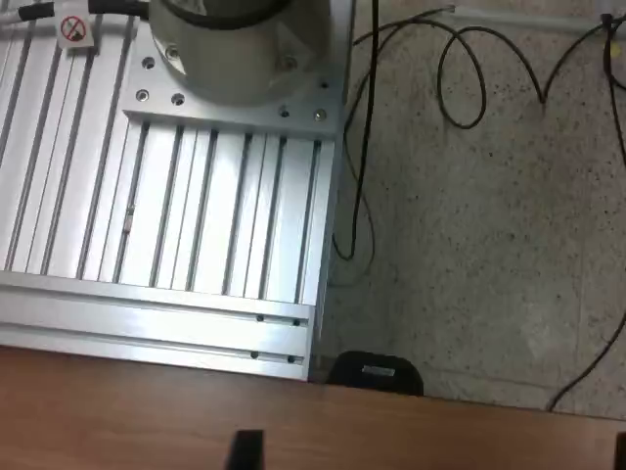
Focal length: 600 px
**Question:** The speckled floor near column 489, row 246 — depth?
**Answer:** I'd say 129.1 centimetres.

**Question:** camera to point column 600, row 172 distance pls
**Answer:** 132.5 centimetres from the camera.

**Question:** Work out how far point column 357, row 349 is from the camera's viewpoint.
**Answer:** The camera is 124.5 centimetres from point column 357, row 349.

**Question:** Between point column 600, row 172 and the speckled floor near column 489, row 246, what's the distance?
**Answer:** About 29.9 centimetres apart.

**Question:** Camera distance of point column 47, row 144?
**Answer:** Close to 52.8 centimetres.

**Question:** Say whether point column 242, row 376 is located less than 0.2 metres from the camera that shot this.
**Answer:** No.

